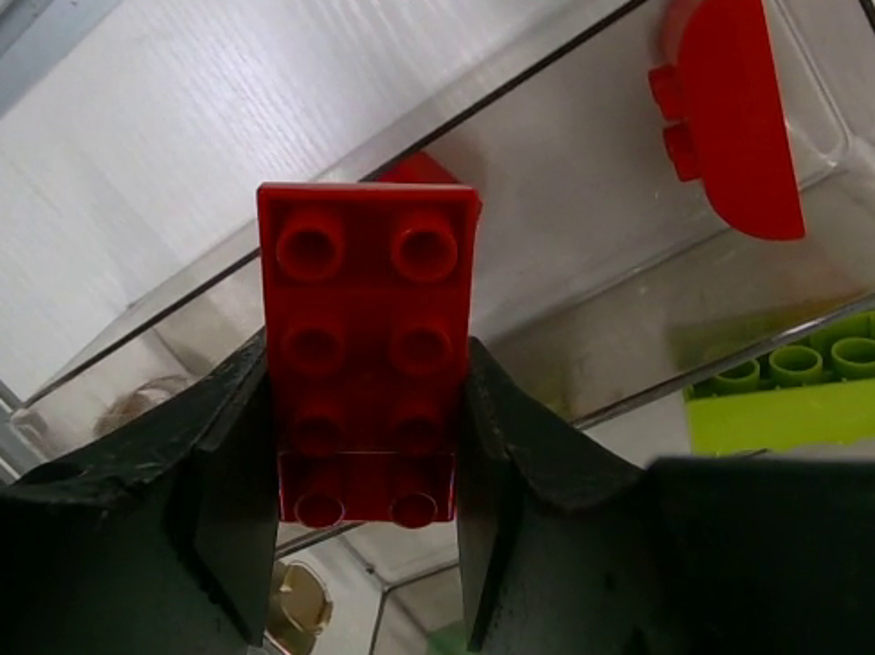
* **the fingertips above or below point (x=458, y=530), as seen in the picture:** above
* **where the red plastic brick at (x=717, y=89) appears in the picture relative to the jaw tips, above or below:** above
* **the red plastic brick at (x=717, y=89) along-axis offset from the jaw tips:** 4.5 cm
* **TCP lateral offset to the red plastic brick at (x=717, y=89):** right: 7.4 cm
